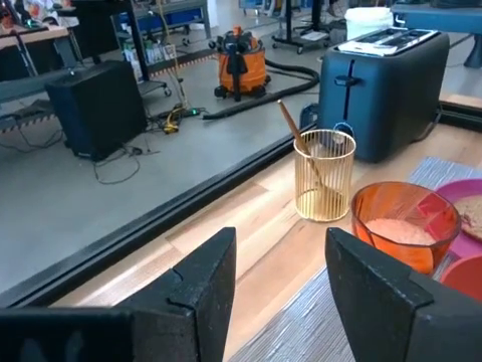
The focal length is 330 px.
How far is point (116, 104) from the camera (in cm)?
256.5
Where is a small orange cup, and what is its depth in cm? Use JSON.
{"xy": [395, 200], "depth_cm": 32.5}
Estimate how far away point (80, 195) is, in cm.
214.0
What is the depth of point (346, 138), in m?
0.431
